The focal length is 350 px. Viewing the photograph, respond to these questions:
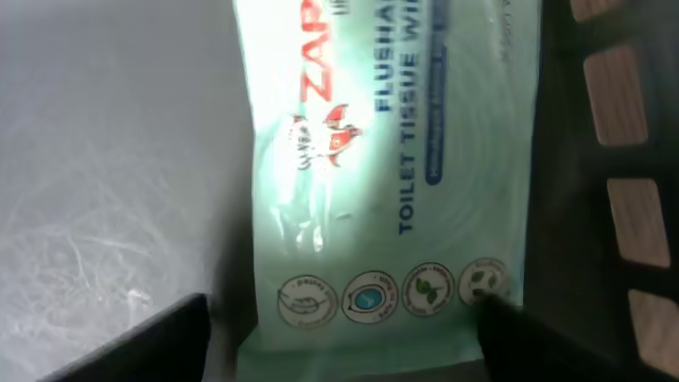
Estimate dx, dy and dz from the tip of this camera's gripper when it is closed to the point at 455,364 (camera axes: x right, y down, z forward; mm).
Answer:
(34, 16, 4)

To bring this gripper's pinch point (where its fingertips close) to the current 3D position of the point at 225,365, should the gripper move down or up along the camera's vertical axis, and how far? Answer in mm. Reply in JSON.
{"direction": "down", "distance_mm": 18}

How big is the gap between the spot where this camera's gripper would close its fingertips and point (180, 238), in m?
0.049

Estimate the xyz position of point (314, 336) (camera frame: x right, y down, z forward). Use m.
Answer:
(-0.007, 0.037, 0.088)

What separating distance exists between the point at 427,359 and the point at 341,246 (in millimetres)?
43

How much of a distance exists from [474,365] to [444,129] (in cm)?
7.5

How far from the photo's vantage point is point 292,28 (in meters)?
0.075

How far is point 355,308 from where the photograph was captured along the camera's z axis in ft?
0.282

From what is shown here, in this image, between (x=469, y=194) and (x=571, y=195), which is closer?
(x=469, y=194)

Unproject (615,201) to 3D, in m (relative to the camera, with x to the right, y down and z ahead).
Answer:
(0.083, 0.003, 0.103)

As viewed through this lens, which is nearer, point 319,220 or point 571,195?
point 319,220

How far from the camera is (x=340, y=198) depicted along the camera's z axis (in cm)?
8.1

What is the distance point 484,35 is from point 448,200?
0.040 m

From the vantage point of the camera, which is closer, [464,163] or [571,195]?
[464,163]

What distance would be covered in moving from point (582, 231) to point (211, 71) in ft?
0.404

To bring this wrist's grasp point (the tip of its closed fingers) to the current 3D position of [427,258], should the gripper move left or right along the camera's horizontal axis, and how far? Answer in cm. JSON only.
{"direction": "right", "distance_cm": 2.2}

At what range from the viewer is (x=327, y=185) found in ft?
0.265

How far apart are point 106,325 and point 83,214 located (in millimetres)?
32

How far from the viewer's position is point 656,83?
3.34 inches

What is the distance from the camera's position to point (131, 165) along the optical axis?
3.65 inches

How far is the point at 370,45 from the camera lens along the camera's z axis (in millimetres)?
75

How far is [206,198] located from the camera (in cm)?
9.7

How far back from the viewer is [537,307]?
11.4cm

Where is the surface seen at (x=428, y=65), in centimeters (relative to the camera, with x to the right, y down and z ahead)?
(1.9, -2.8, 7.7)

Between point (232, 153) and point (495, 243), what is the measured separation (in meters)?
0.076
